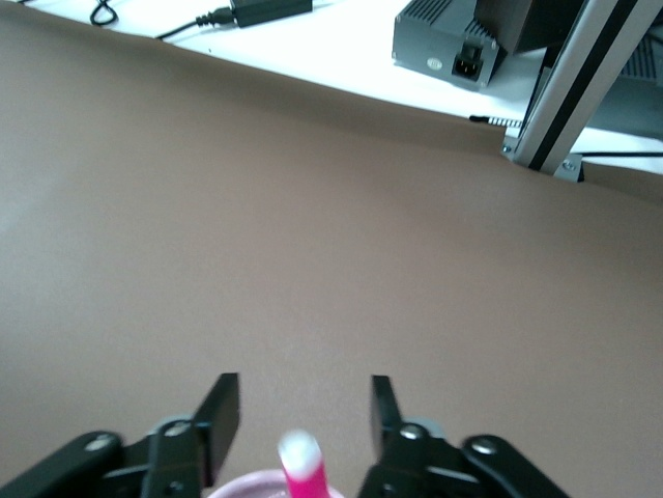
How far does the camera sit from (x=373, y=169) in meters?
0.40

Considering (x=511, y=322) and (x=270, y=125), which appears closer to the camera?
(x=511, y=322)

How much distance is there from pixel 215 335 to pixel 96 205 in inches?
7.54

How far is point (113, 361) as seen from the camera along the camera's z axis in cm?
30.3

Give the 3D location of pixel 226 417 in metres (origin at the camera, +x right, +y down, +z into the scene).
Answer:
(-0.037, 0.057, 0.135)

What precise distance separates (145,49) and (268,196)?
1.055 ft

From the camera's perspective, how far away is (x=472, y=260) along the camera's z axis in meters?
0.34

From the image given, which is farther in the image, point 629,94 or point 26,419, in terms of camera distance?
point 629,94

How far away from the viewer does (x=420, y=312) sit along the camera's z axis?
31.6 cm

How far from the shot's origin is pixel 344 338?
0.31m

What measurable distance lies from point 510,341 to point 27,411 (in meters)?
0.36

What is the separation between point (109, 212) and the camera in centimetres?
38.2

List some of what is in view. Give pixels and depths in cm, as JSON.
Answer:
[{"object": "magenta pen", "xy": [301, 466], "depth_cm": 17.6}]

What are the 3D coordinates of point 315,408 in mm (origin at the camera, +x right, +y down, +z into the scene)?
(-13, 110, 281)

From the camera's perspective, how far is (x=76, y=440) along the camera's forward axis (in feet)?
0.36

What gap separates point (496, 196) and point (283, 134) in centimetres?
22.7

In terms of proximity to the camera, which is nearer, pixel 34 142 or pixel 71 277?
pixel 71 277

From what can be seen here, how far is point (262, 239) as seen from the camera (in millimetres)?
359
